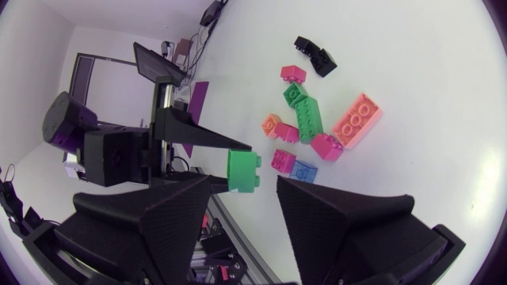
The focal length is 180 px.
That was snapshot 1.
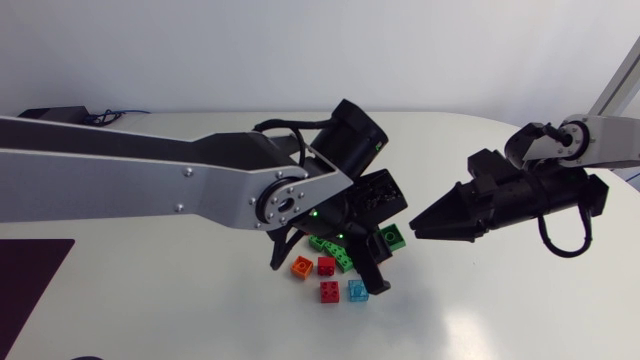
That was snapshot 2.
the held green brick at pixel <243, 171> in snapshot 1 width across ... 25 millimetres
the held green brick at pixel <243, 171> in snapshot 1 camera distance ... 147 millimetres
